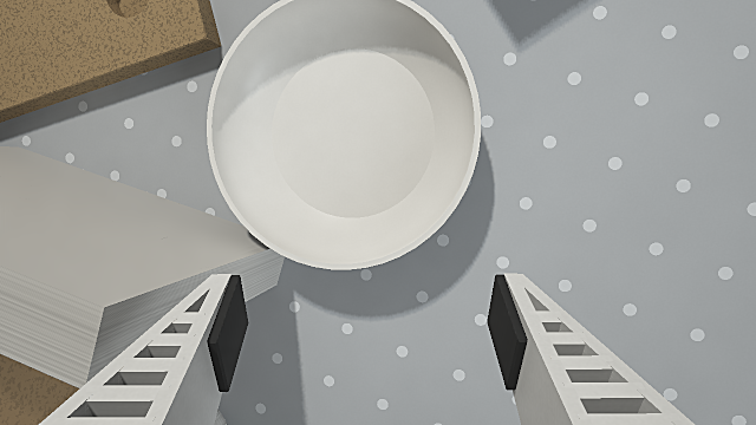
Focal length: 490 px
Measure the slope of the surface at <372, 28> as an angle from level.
39°.
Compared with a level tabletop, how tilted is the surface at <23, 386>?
90°.
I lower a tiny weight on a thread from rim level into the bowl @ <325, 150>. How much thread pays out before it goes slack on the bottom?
2.2 centimetres.
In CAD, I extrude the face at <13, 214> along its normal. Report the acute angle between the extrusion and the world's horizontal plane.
0°.
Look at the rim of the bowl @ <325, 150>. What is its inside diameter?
10.5 centimetres.
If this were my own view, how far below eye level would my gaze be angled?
78°.
